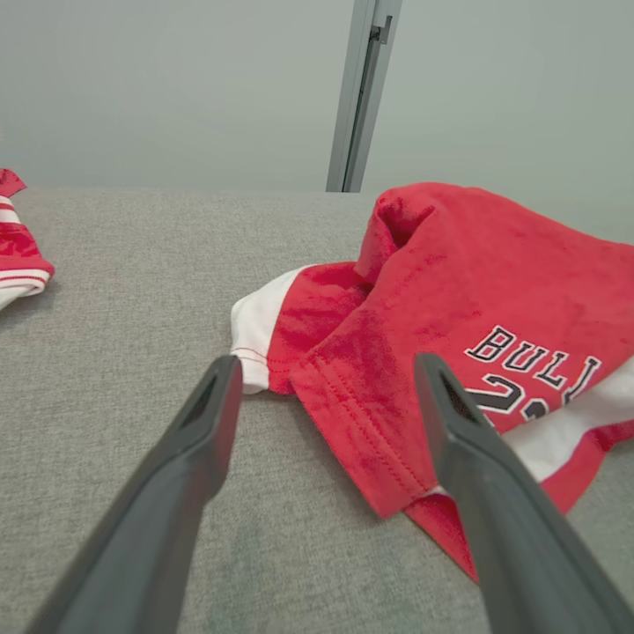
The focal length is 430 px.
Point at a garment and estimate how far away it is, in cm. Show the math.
Position in the image: (523, 291)
Edges: (439, 183), (593, 478)
Apparent size = √((593 − 439)² + (478 − 183)²) = 333 px
True size ≈ 14.7 cm
Depth = focal length × true size / apparent size = 430 × 14.7 / 333 = 19.0 cm
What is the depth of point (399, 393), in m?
0.154
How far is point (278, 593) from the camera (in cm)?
13.4
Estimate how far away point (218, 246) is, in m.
0.280
